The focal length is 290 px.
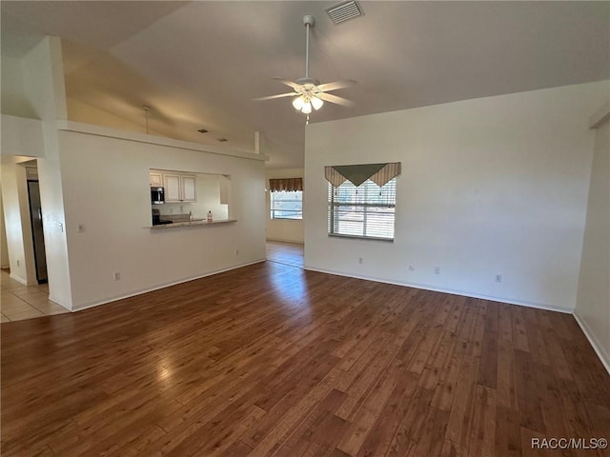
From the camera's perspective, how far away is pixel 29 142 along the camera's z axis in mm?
3693

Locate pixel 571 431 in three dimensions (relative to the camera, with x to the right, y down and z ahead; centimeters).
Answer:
(177, 135, 190)

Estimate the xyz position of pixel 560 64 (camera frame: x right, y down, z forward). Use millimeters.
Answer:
(2855, -1834, 3189)

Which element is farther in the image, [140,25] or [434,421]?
[140,25]

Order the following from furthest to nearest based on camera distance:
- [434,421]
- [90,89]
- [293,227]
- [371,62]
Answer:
1. [293,227]
2. [90,89]
3. [371,62]
4. [434,421]

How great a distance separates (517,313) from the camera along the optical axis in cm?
376

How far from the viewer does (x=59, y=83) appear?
3559mm

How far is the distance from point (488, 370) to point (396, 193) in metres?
3.02

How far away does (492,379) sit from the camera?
244cm

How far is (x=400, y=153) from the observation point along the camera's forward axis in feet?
15.7

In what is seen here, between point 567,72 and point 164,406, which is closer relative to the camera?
point 164,406

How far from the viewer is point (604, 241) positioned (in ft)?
9.59

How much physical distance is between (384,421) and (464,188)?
11.7 ft

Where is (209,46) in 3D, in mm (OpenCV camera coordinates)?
(-1229, -2342, 3668)

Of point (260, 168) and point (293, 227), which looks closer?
point (260, 168)

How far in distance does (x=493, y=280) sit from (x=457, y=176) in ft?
5.31

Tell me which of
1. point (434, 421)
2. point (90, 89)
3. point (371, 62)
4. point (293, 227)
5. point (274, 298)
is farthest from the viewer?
point (293, 227)

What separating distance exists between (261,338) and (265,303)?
103cm

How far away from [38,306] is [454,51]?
6251 millimetres

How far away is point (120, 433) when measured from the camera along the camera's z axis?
6.08ft

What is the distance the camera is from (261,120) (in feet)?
18.9

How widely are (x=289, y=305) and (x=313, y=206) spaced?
94.3 inches

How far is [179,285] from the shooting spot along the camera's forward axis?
16.4ft
